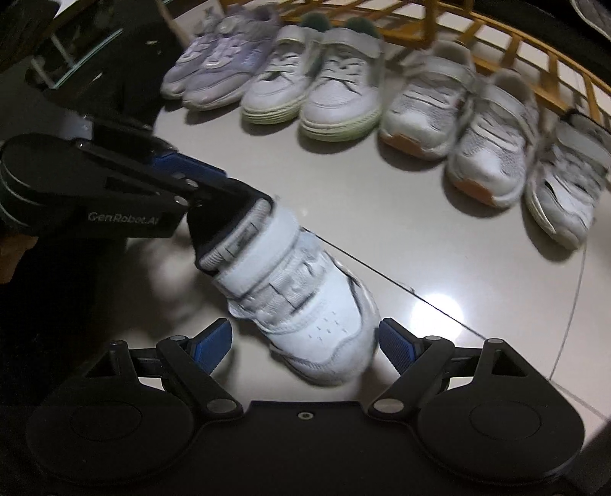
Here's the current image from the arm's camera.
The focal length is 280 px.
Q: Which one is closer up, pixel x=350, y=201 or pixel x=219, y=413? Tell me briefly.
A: Pixel x=219, y=413, it seems.
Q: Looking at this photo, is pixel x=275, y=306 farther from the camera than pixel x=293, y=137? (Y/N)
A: N
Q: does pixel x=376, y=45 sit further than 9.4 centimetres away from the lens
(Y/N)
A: Y
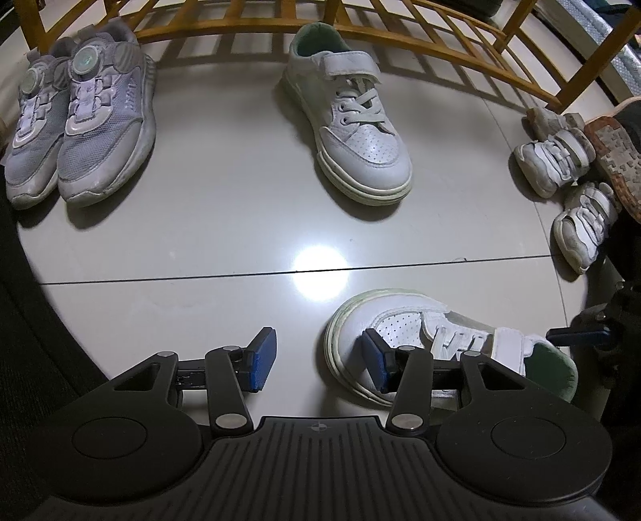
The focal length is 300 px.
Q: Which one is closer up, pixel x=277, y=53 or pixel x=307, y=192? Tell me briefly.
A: Pixel x=307, y=192, it seems.
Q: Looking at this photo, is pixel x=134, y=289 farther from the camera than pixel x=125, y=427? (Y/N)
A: Y
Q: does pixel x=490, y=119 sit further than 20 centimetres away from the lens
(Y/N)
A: Y
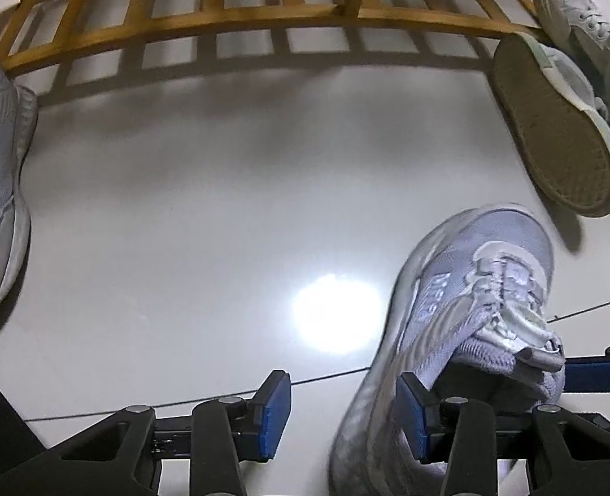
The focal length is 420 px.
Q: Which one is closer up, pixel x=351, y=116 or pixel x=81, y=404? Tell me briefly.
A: Pixel x=81, y=404, it seems.
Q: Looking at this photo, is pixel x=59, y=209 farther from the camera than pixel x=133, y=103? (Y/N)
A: N
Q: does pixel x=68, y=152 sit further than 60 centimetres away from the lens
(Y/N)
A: N
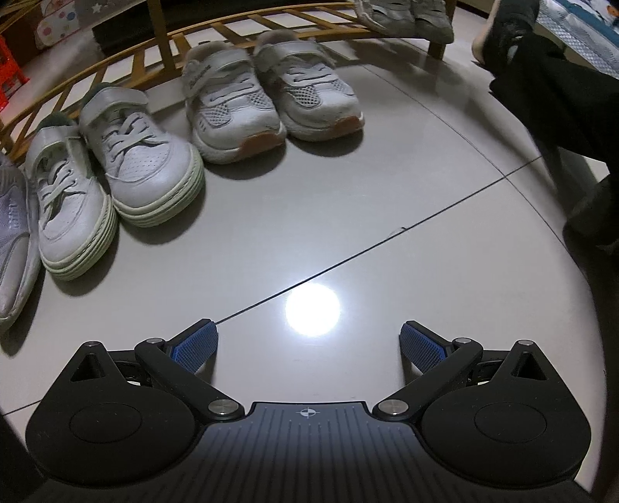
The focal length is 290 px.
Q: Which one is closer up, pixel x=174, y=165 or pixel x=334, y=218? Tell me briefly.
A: Pixel x=174, y=165, it seems.
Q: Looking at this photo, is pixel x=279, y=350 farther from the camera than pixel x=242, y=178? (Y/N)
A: N
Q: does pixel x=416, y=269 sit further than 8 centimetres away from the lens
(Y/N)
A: Y
